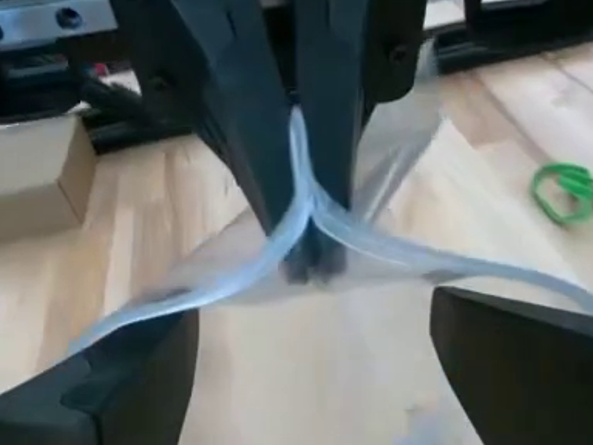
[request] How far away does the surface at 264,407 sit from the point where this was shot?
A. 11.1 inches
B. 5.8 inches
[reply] A
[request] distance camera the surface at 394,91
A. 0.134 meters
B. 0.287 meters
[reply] A
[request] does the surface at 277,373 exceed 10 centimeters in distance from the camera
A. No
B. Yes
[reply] B
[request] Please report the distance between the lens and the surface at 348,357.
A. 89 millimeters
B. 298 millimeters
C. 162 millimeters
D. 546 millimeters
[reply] B
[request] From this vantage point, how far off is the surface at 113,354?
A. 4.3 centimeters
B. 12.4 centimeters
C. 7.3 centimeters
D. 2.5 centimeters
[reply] C
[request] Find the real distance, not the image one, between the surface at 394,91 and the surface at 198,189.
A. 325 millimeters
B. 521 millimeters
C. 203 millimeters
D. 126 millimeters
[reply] A
